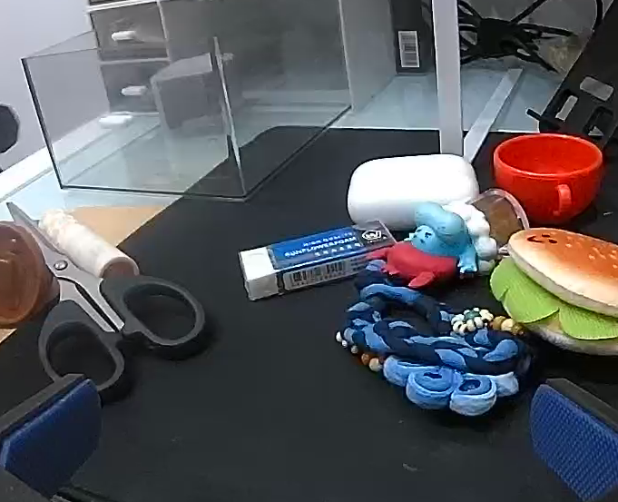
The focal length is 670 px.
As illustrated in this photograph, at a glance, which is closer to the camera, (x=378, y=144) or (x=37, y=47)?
(x=378, y=144)

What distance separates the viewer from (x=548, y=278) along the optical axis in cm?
18.4

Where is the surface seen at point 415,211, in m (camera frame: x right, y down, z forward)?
(0.044, -0.017, 0.280)

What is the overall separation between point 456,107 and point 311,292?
0.405 feet

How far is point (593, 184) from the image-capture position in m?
0.264

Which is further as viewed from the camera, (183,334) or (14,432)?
(183,334)

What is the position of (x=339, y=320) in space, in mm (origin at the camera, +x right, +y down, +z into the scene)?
(11, 25, 241)

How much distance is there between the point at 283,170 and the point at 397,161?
90 millimetres

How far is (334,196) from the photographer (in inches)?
13.29

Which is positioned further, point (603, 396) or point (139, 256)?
point (139, 256)

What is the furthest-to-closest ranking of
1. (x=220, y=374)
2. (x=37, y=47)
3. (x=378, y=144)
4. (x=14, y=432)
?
(x=37, y=47) → (x=378, y=144) → (x=220, y=374) → (x=14, y=432)

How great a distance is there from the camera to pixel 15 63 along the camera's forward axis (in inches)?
31.06

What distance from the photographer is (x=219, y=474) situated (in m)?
0.185

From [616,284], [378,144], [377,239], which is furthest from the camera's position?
[378,144]

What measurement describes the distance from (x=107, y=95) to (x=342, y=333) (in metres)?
0.207

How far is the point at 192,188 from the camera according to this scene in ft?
1.177

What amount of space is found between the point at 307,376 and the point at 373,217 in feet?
0.303

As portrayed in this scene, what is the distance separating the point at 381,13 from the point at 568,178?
0.275 meters

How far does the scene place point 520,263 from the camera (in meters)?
0.196

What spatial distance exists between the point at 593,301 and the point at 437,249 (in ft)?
0.255

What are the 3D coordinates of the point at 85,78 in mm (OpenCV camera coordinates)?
(-123, -94, 349)

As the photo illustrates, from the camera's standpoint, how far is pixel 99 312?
24.7 cm

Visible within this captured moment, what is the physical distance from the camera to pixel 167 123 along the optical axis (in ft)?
1.115
